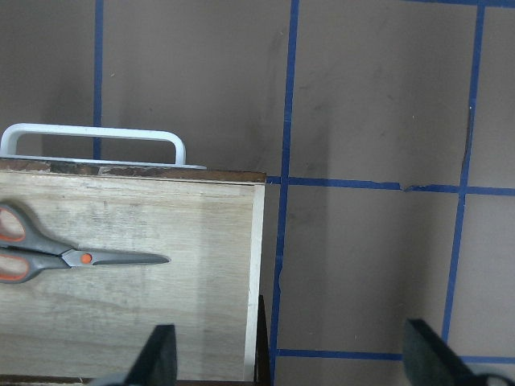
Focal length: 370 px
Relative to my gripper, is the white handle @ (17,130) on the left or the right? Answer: left
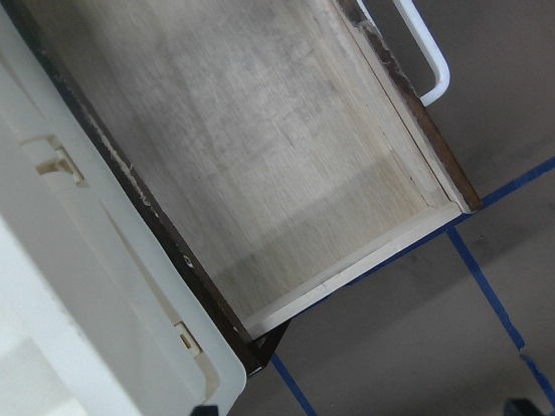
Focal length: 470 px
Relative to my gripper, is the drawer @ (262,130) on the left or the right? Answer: left
